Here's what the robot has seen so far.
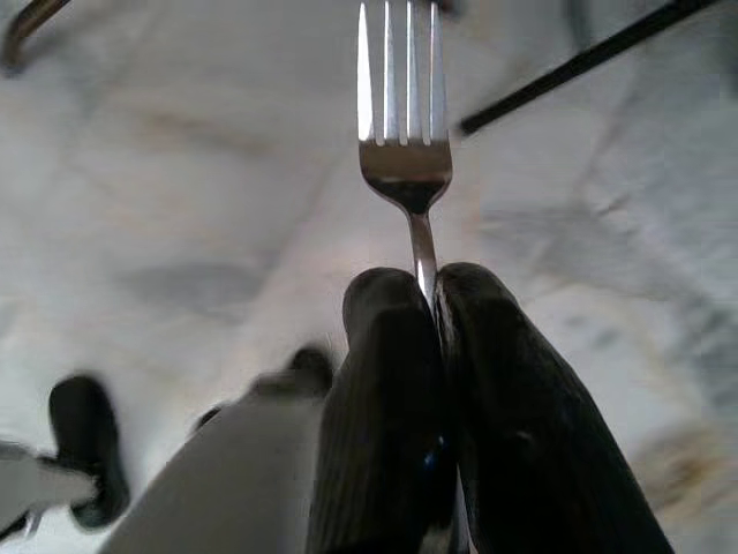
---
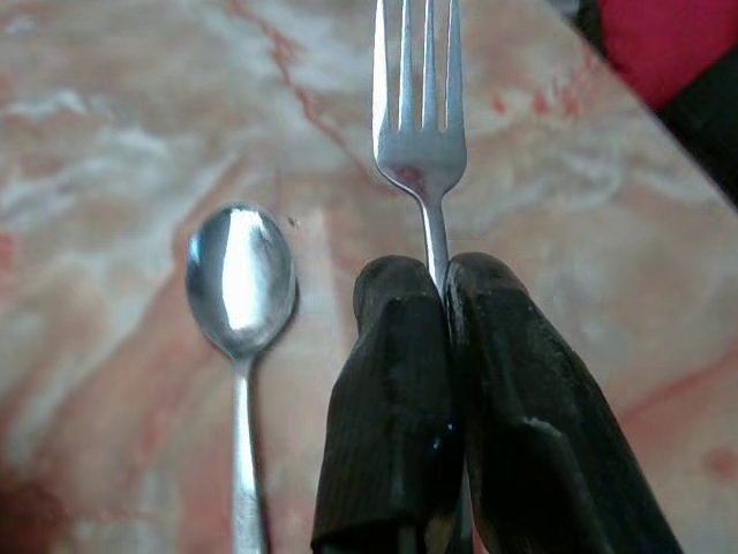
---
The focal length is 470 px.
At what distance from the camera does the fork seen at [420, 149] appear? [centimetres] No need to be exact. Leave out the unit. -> 13
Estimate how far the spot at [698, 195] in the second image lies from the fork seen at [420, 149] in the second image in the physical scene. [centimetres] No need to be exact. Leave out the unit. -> 18
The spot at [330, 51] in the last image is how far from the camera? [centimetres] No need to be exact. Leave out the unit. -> 29
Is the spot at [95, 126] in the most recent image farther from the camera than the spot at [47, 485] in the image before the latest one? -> No
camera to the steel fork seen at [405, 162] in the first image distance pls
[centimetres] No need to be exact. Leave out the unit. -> 12
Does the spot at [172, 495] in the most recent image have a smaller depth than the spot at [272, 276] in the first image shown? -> Yes
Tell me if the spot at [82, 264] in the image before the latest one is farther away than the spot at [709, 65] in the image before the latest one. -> No
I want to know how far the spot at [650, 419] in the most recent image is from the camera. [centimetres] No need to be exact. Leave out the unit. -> 17
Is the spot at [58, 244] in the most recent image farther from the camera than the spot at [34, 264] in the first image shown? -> No
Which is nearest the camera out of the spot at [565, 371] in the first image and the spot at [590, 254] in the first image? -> spot at [565, 371] in the first image
